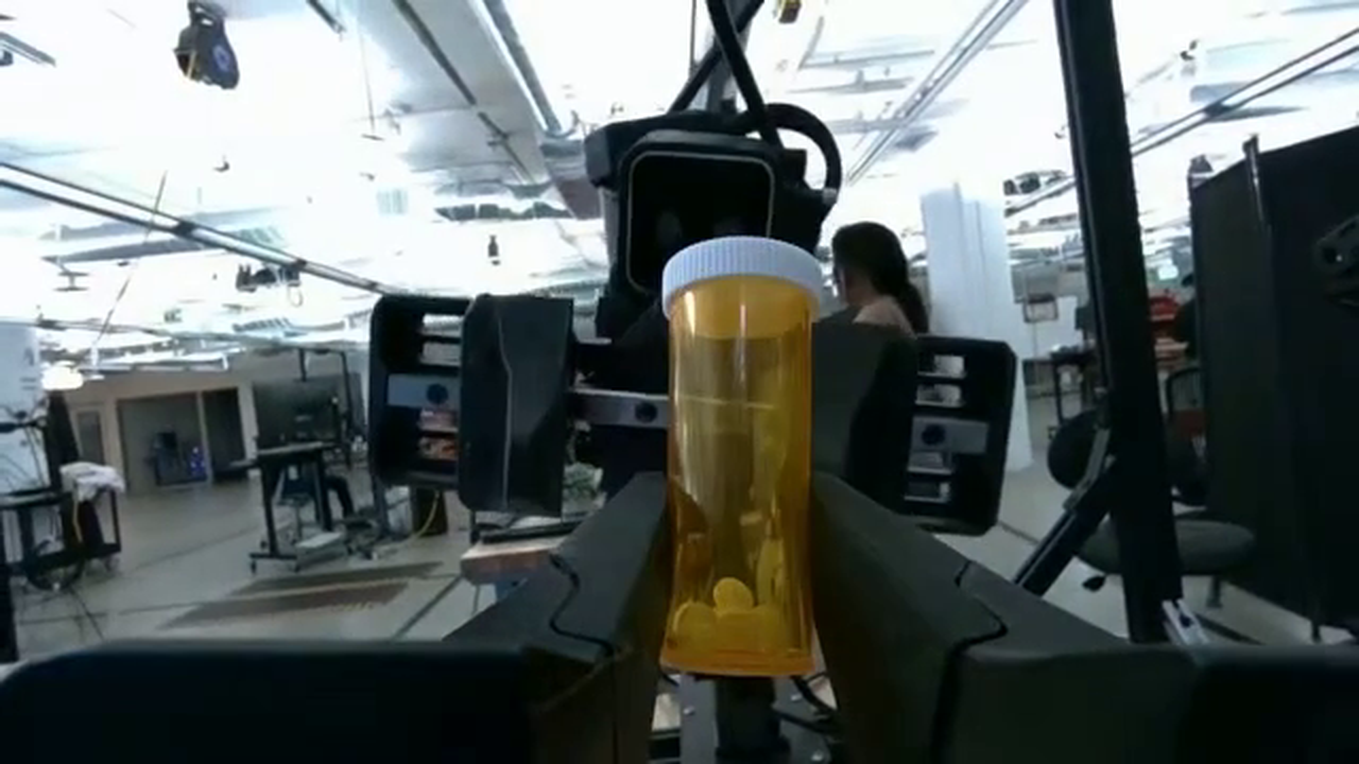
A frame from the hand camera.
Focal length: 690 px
The physical width of the white-capped amber-yellow plastic medicine bottle @ x=740, y=459 comes out to 0.8 inches.
In real life, the white-capped amber-yellow plastic medicine bottle @ x=740, y=459 is about 2.4 inches long.
